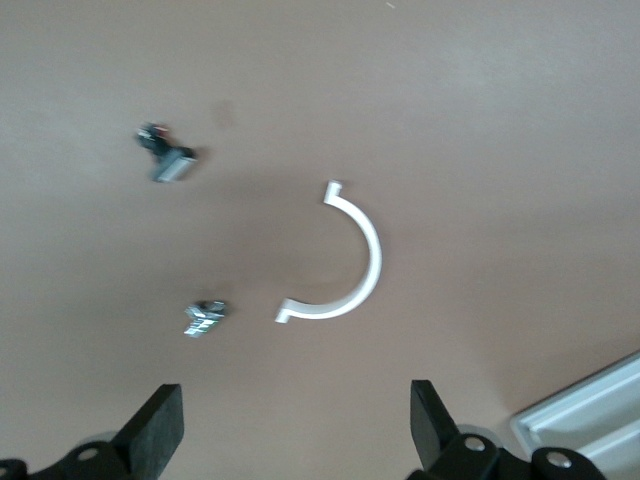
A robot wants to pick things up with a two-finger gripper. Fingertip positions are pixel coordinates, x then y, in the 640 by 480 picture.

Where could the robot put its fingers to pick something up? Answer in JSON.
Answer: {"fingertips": [[204, 292], [208, 341]]}

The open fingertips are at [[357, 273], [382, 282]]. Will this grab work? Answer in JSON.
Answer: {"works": true}

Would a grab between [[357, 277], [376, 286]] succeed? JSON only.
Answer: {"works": true}

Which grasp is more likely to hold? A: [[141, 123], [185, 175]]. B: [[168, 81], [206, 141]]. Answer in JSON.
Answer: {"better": "A", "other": "misses"}

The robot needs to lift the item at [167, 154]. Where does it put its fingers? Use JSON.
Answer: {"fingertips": [[134, 127], [196, 172]]}

